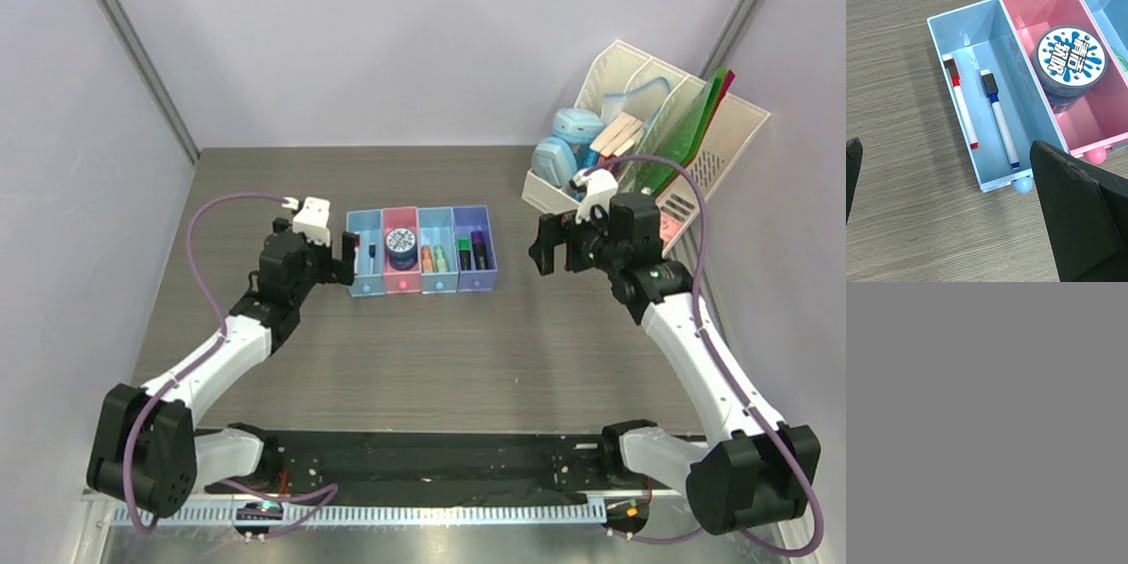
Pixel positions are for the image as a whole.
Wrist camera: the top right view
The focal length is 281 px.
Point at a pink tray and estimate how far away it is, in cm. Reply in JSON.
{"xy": [1115, 121], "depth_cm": 26.8}
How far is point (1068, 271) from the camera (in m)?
0.106
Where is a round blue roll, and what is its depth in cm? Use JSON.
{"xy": [1070, 63], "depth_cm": 24.4}
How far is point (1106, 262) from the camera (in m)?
0.082
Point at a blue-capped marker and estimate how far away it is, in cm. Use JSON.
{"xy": [999, 117], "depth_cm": 29.4}
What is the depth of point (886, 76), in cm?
32.6
